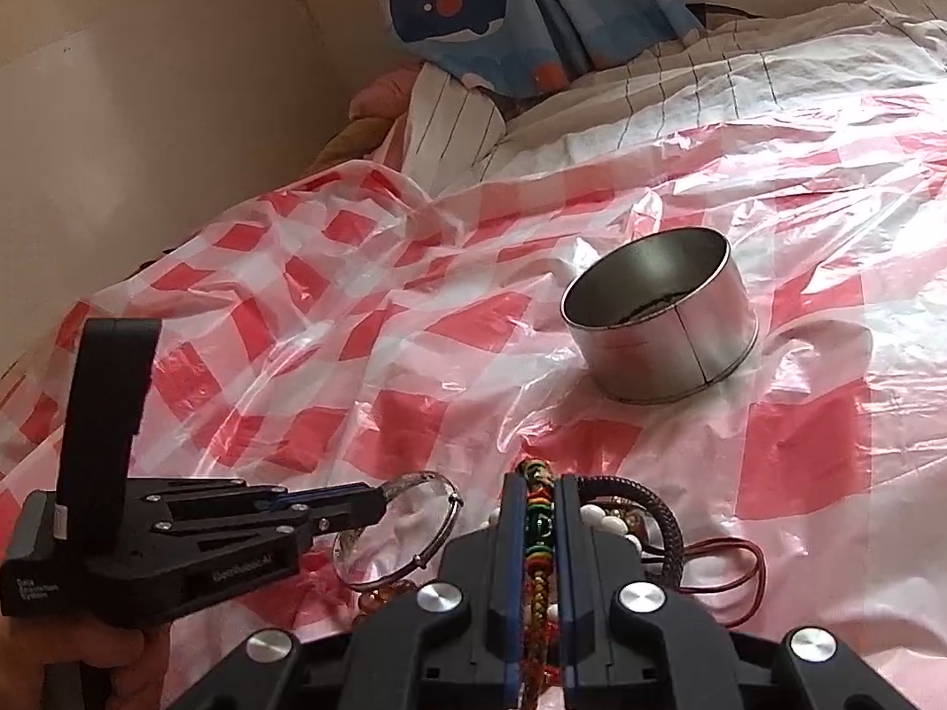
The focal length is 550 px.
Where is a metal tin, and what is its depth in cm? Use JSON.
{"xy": [662, 323], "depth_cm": 25.4}
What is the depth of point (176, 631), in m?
0.226
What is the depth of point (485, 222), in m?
0.611
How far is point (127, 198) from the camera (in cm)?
76.7
